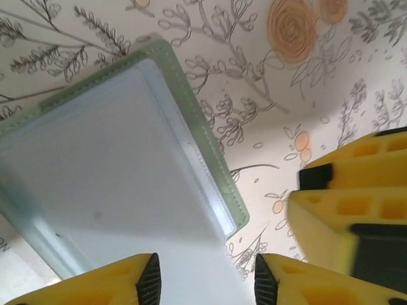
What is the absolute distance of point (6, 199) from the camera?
10.7 cm

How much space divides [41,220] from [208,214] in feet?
0.248

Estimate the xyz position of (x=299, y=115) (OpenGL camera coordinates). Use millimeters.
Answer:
(57, 22, -189)

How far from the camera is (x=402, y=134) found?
0.420ft

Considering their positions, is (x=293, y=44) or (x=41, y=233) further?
(x=293, y=44)

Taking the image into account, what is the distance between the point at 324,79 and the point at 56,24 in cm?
15.4

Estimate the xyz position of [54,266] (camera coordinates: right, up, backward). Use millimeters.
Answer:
(-56, -43, -117)

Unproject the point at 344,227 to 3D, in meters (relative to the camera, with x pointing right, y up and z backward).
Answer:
(0.042, -0.023, -0.095)

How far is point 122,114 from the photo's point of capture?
0.415 ft

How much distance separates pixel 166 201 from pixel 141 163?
0.022 meters

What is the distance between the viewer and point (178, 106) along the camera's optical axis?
0.144 m

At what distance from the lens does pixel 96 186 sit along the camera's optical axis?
4.81 inches

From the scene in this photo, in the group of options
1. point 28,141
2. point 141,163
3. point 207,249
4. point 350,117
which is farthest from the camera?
point 350,117

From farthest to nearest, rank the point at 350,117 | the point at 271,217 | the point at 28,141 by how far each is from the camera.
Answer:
the point at 350,117 > the point at 271,217 > the point at 28,141

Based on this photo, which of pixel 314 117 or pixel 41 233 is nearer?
pixel 41 233

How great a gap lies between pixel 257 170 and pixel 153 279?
4.12 inches

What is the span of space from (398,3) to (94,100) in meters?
0.234

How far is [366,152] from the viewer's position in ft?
0.443

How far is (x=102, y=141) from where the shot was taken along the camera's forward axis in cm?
12.2

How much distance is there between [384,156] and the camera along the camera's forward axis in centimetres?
12.0

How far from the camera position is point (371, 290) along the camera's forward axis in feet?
0.218

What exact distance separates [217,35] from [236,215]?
92 mm

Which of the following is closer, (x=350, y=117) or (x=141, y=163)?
(x=141, y=163)
